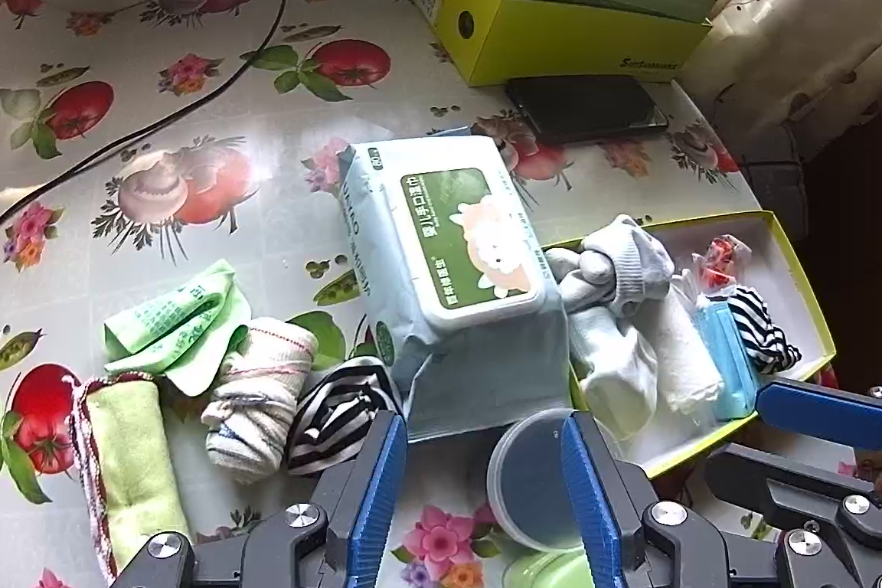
Moving at the same steady speed straight from the camera, which could the gripper reach first, the wipes pack or the black phone?
A. the wipes pack
B. the black phone
A
If the two objects were slid sideways until they lined up along the camera's line of sight, which would be blocked from view, the wipes pack or the black phone?
A. the wipes pack
B. the black phone
B
If a printer prints this photo starting from its top edge, which of the black phone or the wipes pack gets printed first?
A. the wipes pack
B. the black phone
B
